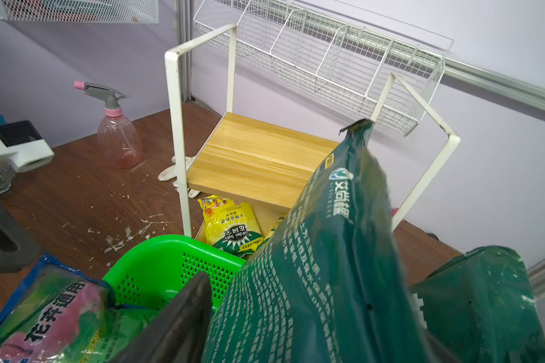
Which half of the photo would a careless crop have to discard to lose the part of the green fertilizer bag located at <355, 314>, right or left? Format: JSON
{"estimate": "right"}
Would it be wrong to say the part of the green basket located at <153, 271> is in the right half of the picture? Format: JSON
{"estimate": "yes"}
